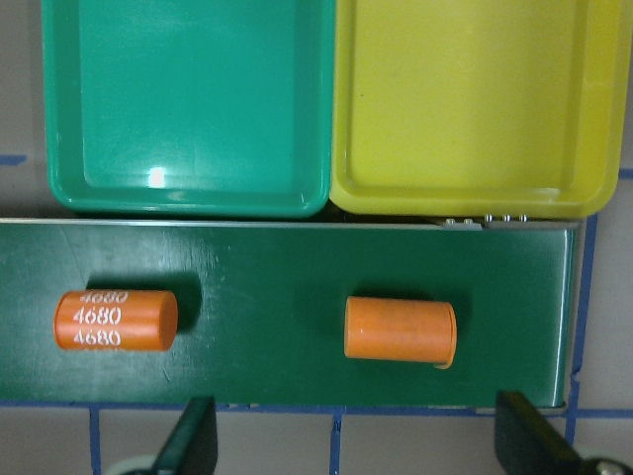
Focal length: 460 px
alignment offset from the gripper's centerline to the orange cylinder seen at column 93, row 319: 18.7 cm left, 2.7 cm down
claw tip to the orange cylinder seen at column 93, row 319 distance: 27.1 cm
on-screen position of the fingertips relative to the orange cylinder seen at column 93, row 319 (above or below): below
